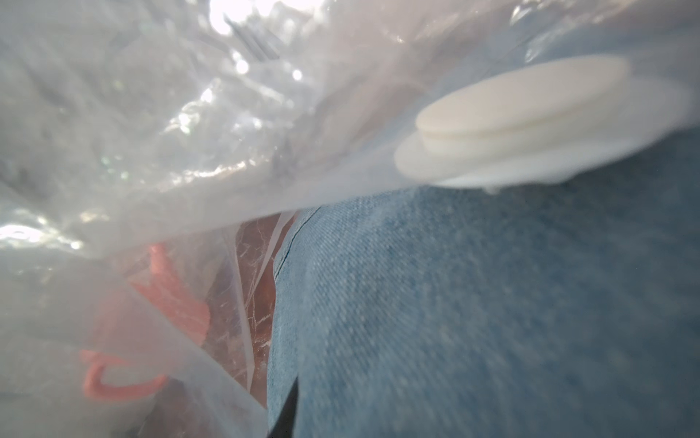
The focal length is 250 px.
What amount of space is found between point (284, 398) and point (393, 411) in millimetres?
51

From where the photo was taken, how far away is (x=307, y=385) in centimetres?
7.2

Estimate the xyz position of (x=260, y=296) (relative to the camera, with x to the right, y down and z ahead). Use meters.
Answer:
(-0.114, 0.100, 0.344)

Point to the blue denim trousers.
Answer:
(473, 303)

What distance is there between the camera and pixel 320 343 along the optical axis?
0.260 feet

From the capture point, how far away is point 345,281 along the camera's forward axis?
9.1 cm

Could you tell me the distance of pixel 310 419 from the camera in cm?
6.2

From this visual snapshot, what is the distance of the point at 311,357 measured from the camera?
0.247 ft

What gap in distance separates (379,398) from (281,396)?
0.170 ft

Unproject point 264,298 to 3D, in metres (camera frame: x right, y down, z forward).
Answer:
(-0.107, 0.101, 0.338)

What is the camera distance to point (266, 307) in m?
0.33

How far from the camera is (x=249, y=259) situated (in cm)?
40.3

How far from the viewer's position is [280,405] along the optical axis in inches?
3.71
